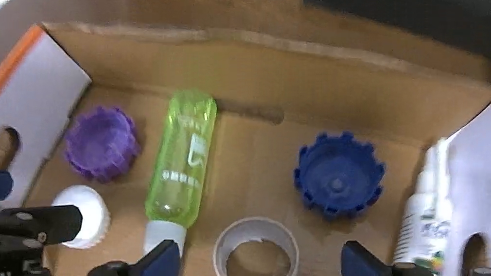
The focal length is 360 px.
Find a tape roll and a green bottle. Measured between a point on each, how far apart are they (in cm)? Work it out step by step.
Tape roll: at (251, 229), depth ≈ 20.2 cm
Green bottle: at (172, 202), depth ≈ 20.4 cm
Offset in the image plane ≈ 4.7 cm
Depth offset = 20.4 - 20.2 = 0.2 cm
Total distance = √(offset in the image plane² + depth offset²) = √(4.7² + 0.2²) = 4.7 cm
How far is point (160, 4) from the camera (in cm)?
34.3
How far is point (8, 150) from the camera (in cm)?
21.4
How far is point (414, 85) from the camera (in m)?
0.19
